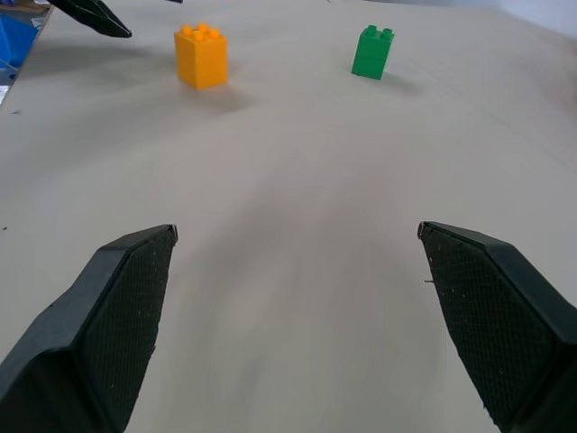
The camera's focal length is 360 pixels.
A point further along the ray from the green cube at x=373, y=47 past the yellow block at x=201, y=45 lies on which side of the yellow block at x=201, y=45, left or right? left
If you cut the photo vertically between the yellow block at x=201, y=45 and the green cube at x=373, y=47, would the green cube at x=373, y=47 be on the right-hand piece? yes
